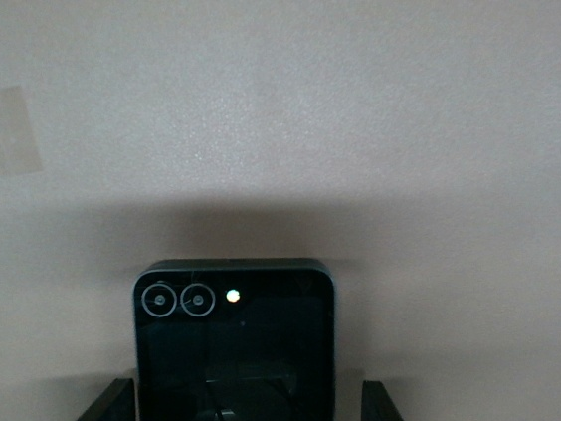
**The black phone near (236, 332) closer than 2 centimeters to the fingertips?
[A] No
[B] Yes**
A

